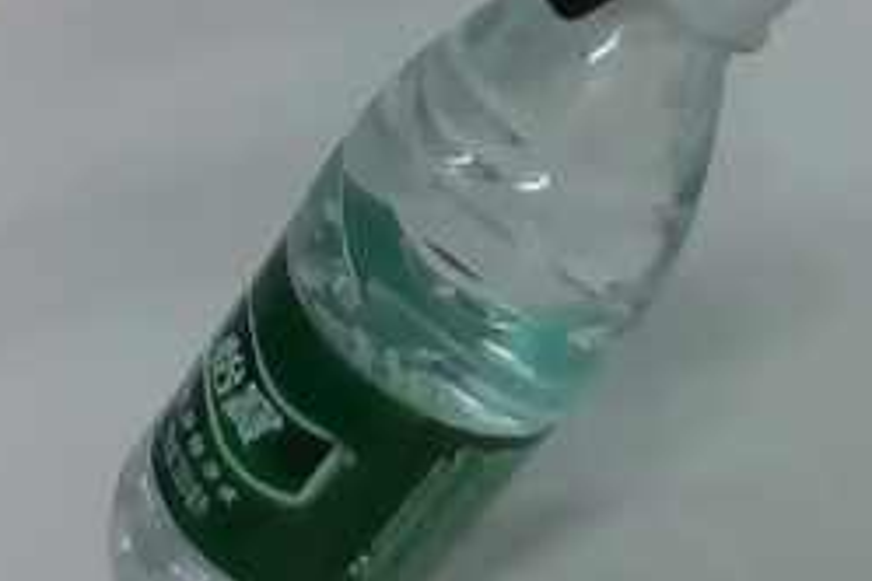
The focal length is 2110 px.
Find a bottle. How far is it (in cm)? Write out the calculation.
Location: (492, 222)
Endpoints: (336, 155), (600, 356)
Apparent size = √((600 − 336)² + (356 − 155)²) = 332 px
Physical size ≈ 5.5 cm
Distance from the camera = focal length × physical size ÷ apparent size = 2110 × 5.5 ÷ 332 = 35.0 cm
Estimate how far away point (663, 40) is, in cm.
33.0
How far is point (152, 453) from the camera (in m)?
0.393
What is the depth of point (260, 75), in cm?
64.1
